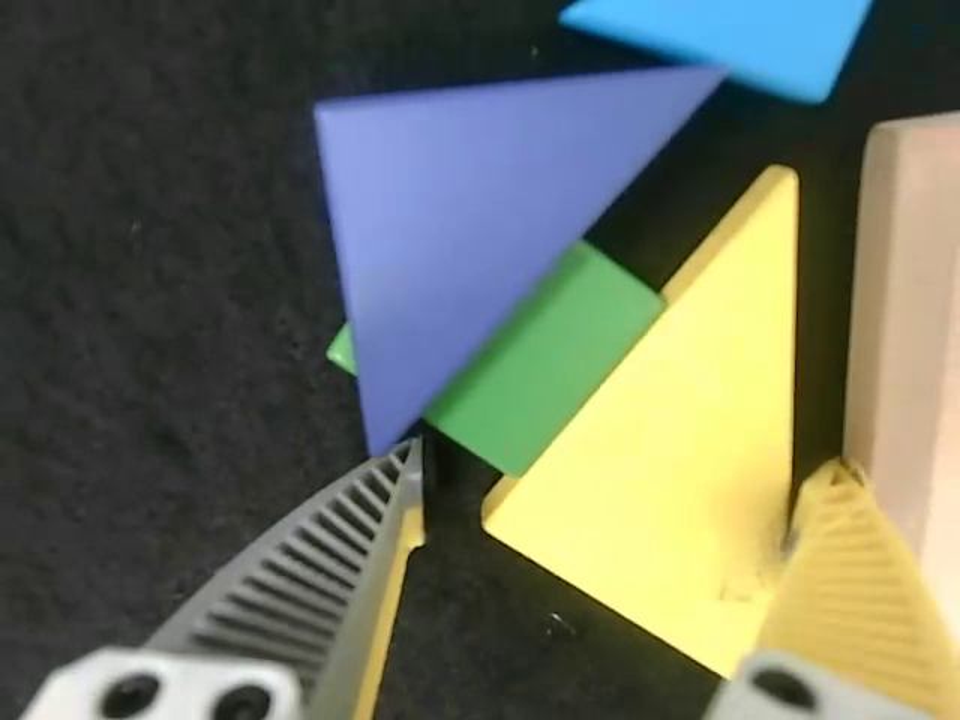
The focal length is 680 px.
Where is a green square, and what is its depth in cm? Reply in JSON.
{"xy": [531, 360], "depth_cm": 9.7}
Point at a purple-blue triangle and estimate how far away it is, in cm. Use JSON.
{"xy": [482, 227], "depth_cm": 8.2}
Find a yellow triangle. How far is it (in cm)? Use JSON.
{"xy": [674, 435], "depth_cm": 10.5}
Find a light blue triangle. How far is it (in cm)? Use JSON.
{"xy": [719, 30], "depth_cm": 8.0}
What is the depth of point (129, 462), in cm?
11.0
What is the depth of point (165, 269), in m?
0.10
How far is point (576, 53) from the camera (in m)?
0.09
